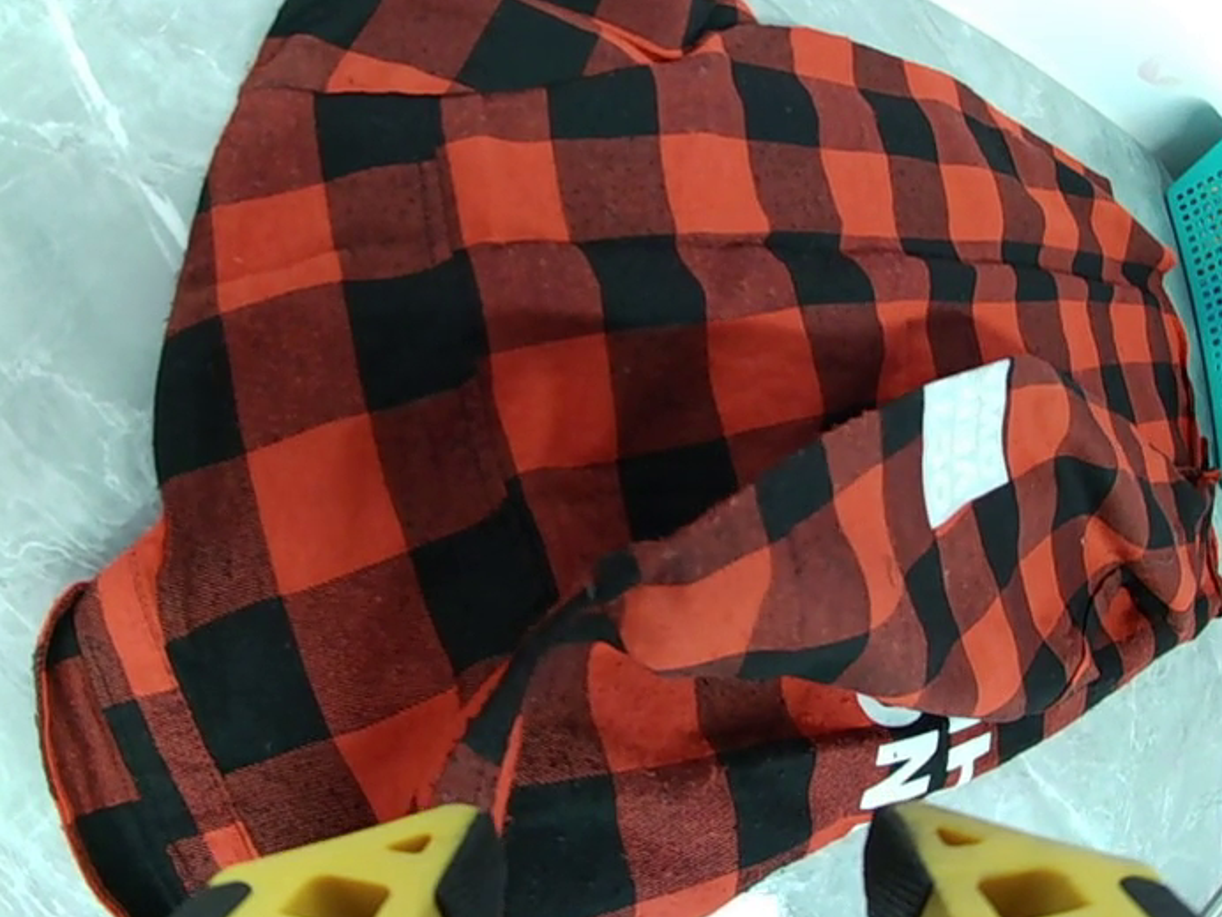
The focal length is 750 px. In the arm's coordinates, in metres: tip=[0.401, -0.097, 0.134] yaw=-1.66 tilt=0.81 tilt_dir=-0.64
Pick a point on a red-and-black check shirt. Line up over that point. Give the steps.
Red-and-black check shirt: pixel (678, 446)
Going straight down, the gripper lands at: (519, 739)
Offset right in the image: about 0.060 m
Offset up in the image: about 0.083 m
Image right, in the arm's axes = (cos(yaw), sin(yaw)) = (cos(-1.66), sin(-1.66)) = (-0.089, -0.996)
Image up, in the arm's axes = (-sin(yaw), cos(yaw)) = (0.996, -0.089)
Move = offset right * image right + offset up * image up = 0.060 * (-0.089, -0.996) + 0.083 * (0.996, -0.089) = (0.077, -0.067) m
Target = tip + move = (0.401, -0.097) + (0.077, -0.067) = (0.478, -0.164) m
Distance to move = sqrt(0.077^2 + (-0.067)^2) = 0.102 m
Lined up before moving (within 0.02 m)? 0.102 >= 0.02, so no
